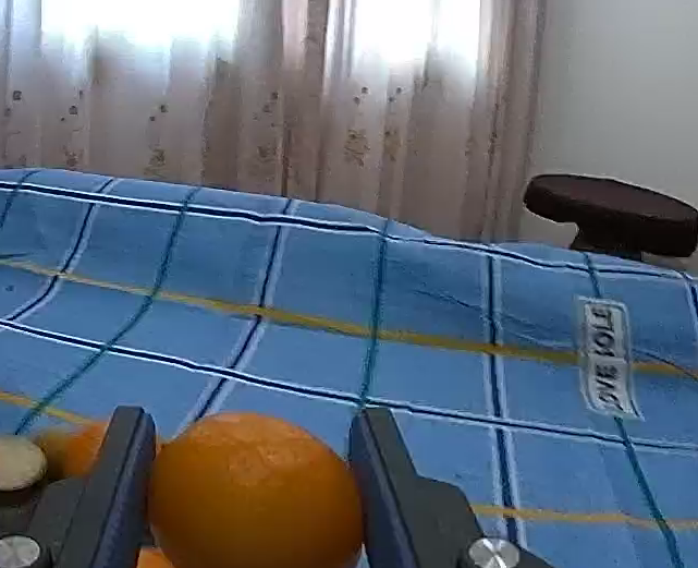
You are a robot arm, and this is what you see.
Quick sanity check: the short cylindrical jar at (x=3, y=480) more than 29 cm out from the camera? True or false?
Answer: false
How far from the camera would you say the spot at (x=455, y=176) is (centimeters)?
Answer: 222.9 cm
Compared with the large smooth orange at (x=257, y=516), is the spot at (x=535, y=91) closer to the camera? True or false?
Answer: false
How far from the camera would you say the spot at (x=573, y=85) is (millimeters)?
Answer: 2438 mm
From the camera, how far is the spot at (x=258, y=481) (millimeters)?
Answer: 101 mm
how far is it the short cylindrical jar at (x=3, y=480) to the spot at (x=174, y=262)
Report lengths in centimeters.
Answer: 27.2 cm
